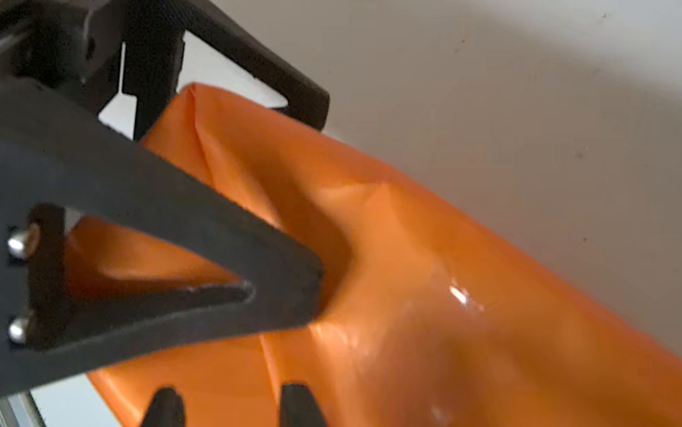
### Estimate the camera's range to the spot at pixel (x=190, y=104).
Estimated at 149 mm.

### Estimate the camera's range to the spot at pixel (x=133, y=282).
Estimated at 138 mm.

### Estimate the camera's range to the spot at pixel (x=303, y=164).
Estimated at 140 mm.

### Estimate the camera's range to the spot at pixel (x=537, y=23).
Estimated at 255 mm.

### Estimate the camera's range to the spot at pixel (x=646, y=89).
Estimated at 237 mm.

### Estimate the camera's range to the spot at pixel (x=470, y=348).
Estimated at 122 mm.

